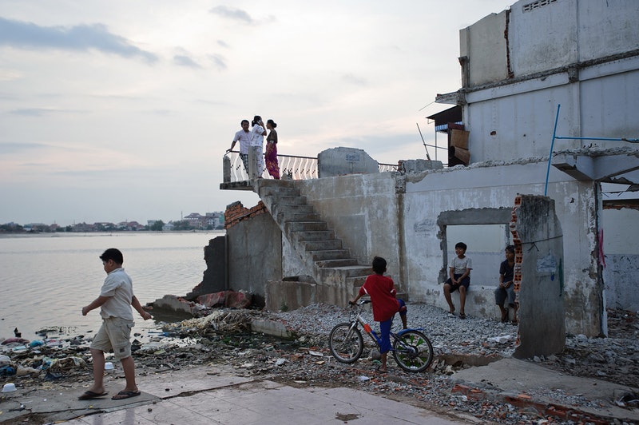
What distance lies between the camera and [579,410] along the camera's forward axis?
18.5 feet

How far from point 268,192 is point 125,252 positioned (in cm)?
6096

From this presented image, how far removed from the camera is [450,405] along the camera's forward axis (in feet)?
20.0

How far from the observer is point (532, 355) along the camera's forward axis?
7.70 metres

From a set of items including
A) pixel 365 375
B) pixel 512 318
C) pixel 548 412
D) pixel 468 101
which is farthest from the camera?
pixel 468 101

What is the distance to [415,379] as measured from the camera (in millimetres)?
7312

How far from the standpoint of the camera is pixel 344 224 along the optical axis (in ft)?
47.2

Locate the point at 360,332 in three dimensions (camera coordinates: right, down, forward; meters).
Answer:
(0.67, 1.95, 9.13)

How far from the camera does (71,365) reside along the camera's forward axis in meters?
8.62

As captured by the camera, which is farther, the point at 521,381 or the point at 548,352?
the point at 548,352

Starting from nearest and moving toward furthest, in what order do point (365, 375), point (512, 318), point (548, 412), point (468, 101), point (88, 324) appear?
point (548, 412)
point (365, 375)
point (512, 318)
point (88, 324)
point (468, 101)

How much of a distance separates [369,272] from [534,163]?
15.0 ft

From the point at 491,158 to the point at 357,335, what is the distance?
1192cm

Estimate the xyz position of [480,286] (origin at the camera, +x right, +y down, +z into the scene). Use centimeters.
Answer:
(309, 142, 1083)

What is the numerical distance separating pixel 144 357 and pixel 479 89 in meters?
13.7

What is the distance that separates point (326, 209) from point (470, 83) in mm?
7459

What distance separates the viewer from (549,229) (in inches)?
322

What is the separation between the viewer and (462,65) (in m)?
19.0

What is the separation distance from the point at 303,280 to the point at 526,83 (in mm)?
9205

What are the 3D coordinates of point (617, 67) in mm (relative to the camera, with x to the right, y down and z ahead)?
(7961, -3869, 15055)

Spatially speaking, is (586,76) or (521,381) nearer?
(521,381)

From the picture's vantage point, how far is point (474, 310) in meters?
10.7

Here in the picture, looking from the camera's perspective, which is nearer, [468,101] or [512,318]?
[512,318]
